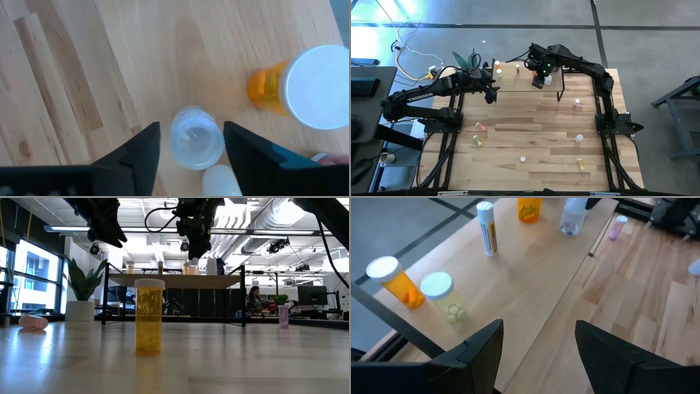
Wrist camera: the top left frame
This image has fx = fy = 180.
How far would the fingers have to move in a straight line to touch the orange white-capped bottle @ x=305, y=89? about 6.5 cm
